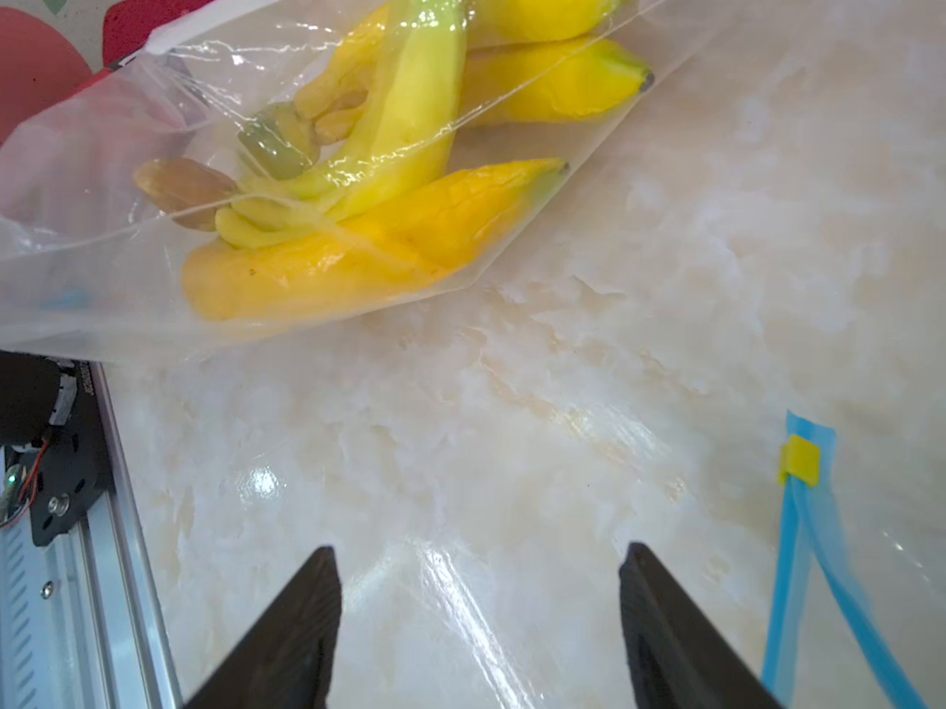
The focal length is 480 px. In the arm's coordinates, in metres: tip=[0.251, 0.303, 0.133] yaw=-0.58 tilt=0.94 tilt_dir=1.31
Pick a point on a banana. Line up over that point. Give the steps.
Banana: at (393, 250)
Where the gripper would land: (590, 549)
Error right in the picture: about -0.052 m
Error up in the picture: about 0.099 m
Picture right, in the arm's axes = (cos(yaw), sin(yaw)) = (cos(-0.58), sin(-0.58)) = (0.836, -0.548)
Picture up, in the arm's axes = (-sin(yaw), cos(yaw)) = (0.548, 0.836)
Move = error right * picture right + error up * picture up = -0.052 * (0.836, -0.548) + 0.099 * (0.548, 0.836) = (0.011, 0.111) m
Target = tip + move = (0.251, 0.303) + (0.011, 0.111) = (0.262, 0.414) m
Distance to move = sqrt(0.011^2 + 0.111^2) = 0.112 m
Lined up already (within 0.02 m)? 0.112 >= 0.02, so no
